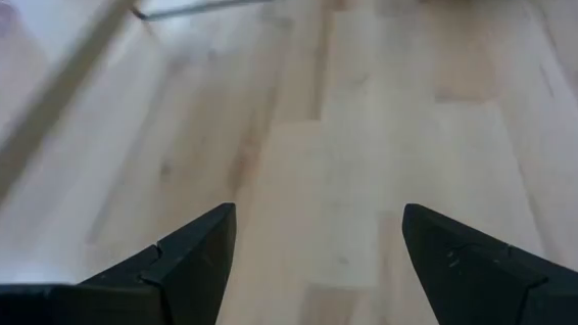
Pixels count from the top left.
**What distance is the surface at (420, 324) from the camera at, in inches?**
The surface at (420, 324) sits about 6.7 inches away.

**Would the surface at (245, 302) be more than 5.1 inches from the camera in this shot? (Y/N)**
Y

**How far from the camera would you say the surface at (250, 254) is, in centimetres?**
Maybe 21.3 centimetres.

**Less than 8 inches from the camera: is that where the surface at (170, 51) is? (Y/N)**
N

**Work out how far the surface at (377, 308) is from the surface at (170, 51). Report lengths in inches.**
The distance is about 13.5 inches.

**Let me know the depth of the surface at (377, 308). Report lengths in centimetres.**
About 17.9 centimetres from the camera.

